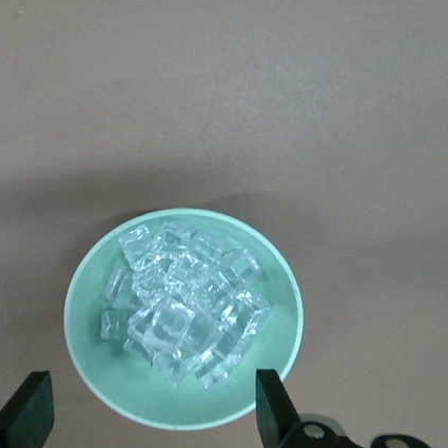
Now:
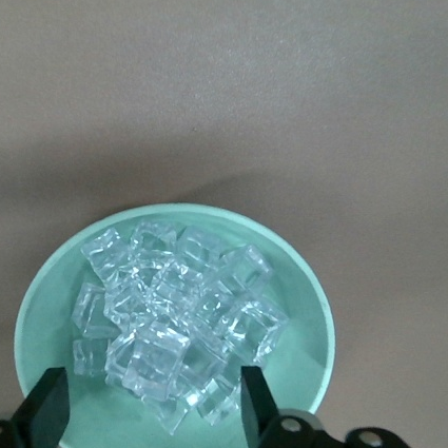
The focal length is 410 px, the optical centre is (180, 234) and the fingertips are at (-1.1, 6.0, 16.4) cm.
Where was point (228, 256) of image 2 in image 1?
[227, 255]
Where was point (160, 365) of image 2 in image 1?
[172, 328]
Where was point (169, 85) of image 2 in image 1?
[193, 122]
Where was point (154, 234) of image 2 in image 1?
[173, 233]
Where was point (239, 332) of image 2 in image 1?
[232, 316]
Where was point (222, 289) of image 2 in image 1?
[222, 279]
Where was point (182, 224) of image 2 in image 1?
[195, 227]
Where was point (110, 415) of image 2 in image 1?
[126, 373]
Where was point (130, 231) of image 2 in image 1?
[155, 229]
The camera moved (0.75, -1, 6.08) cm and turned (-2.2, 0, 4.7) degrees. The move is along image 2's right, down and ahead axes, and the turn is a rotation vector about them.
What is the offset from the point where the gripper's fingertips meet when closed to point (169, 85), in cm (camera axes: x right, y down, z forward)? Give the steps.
Match in image 1: (193, 122)
Lens distortion: small
With the camera's turn undone = (193, 122) rotated by (2.2, 0, -4.7) degrees = (183, 104)
Parallax in y = 104 - 85 = 19 px
Pixels from centre = 104 - 234 = -130 px
Depth = (focal length × move down - pixels from centre × move ahead) / parallax = (410 × (-1) - (-130) × 6.08) / 19 = (-410 - (-790.4)) / 19 = 380.4 / 19 = 20.0 cm
Right of the camera = (x - centre x) × depth / focal length = (169 - 180) × 20.0 / 410 = -0.5 cm
Down from the camera = (y - centre y) × depth / focal length = (85 - 234) × 20.0 / 410 = -7.3 cm
Offset = (right, down, depth) - fingertips = (-0.5, -7.3, 20.0) - (-1.1, 6.0, 16.4) = (0.6, -13.3, 3.6) cm
Between the fingers? no
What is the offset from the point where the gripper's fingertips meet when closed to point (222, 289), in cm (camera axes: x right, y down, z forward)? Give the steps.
Match in image 1: (222, 279)
Lens distortion: small
With the camera's turn undone = (222, 279) rotated by (2.2, 0, -4.7) degrees = (225, 260)
Parallax in y = 260 - 289 = -29 px
Pixels from centre = 260 - 234 = 26 px
Depth = (focal length × move down - pixels from centre × move ahead) / parallax = (410 × (-1) - 26 × 6.08) / (-29) = (-410 - 158.08) / (-29) = -568.08 / (-29) = 19.6 cm
Right of the camera = (x - centre x) × depth / focal length = (222 - 180) × 19.6 / 410 = 2.0 cm
Down from the camera = (y - centre y) × depth / focal length = (289 - 234) × 19.6 / 410 = 2.6 cm
Offset = (right, down, depth) - fingertips = (2.0, 2.6, 19.6) - (-1.1, 6.0, 16.4) = (3.1, -3.4, 3.2) cm
Between the fingers? no
